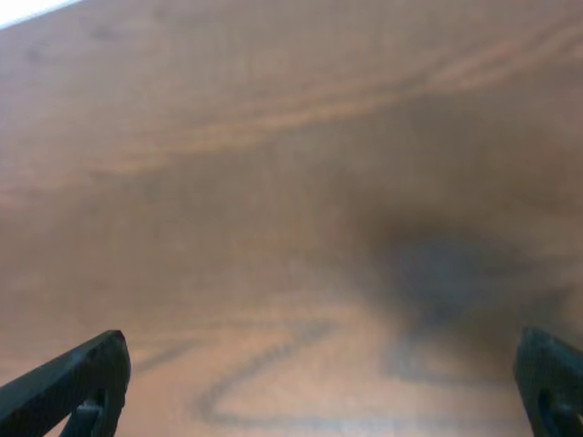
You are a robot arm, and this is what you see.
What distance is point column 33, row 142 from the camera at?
approximately 18.6 inches

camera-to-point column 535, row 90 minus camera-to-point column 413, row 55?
approximately -2.1 inches

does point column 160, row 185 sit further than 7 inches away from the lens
yes

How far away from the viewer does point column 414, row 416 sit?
approximately 9.3 inches

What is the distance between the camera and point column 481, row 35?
approximately 13.4 inches

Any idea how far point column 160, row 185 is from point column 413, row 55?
approximately 10.4 inches

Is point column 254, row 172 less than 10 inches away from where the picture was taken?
no

